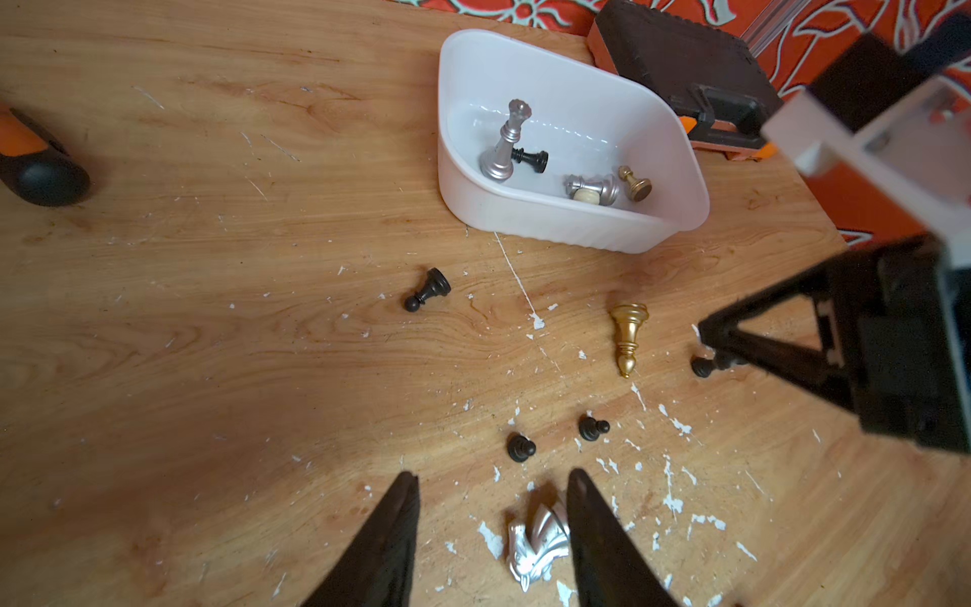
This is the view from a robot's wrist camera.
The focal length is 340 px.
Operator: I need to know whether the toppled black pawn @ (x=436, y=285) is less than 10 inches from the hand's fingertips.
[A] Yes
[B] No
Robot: A
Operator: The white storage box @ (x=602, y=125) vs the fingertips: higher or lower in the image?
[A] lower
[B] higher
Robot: B
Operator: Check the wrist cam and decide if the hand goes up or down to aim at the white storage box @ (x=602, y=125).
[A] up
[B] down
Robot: A
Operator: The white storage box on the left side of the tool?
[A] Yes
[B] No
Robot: B
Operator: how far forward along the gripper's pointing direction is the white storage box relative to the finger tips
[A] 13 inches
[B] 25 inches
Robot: A
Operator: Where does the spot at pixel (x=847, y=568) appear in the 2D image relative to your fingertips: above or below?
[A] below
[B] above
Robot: A
